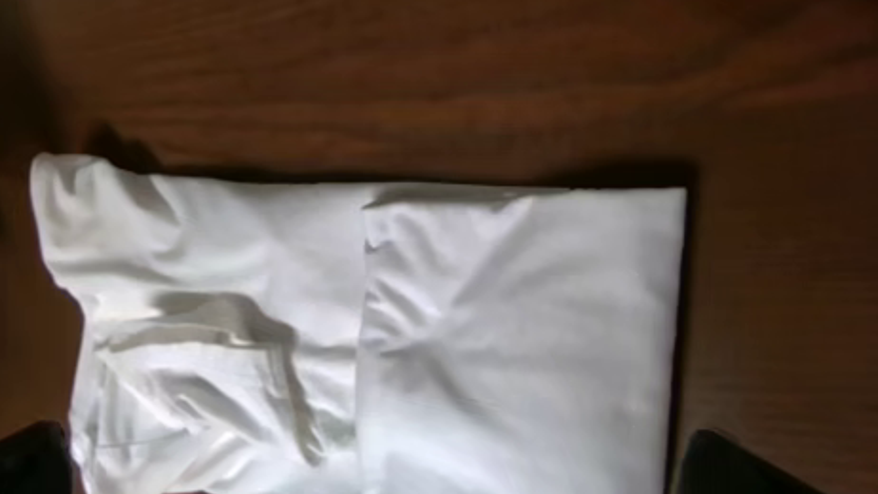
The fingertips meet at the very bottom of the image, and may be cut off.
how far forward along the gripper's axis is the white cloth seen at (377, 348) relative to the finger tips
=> ~18.3 centimeters
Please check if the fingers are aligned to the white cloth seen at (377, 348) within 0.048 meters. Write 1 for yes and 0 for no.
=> 0
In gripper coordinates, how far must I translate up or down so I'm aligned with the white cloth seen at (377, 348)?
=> 9.8 centimeters down
